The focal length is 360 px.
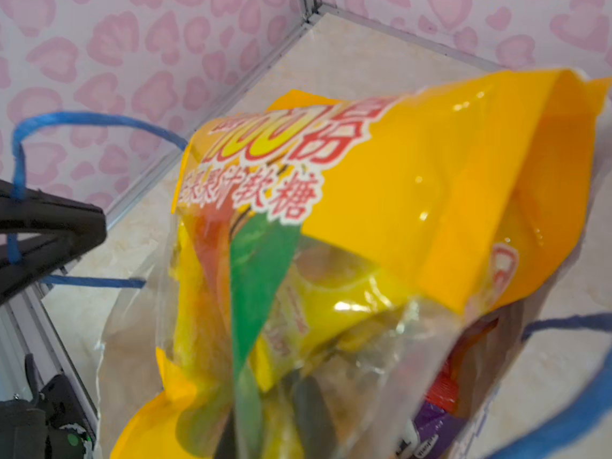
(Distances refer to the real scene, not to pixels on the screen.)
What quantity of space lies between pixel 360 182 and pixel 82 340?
565 millimetres

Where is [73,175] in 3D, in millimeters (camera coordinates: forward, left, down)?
(568, 394, -85)

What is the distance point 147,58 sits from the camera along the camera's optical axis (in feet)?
1.824

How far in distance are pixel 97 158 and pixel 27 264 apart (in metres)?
0.510

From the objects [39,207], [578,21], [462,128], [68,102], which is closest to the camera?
[462,128]

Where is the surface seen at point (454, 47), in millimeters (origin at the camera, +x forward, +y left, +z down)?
(605, -247, -288)

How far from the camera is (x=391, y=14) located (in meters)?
0.640

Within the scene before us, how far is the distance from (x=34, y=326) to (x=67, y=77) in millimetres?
353

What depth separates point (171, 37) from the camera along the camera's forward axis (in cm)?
56.7

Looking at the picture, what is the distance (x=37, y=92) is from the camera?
466 mm

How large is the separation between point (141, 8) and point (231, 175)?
22.14 inches

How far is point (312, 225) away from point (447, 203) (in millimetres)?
25

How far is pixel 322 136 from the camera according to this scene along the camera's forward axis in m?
0.080

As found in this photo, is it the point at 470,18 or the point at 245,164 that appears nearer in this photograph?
the point at 245,164

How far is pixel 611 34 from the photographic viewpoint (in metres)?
0.455

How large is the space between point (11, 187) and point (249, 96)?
1.782 feet

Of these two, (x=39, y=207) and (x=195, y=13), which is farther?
(x=195, y=13)

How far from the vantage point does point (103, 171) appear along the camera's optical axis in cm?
60.4

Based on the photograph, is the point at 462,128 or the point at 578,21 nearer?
the point at 462,128

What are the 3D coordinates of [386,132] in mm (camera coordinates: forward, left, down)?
(72, -16, -18)

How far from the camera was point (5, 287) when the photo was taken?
0.144 m

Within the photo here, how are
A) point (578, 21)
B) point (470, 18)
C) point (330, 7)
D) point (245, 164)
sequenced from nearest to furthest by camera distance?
point (245, 164) < point (578, 21) < point (470, 18) < point (330, 7)

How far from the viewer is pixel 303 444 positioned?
0.066 meters
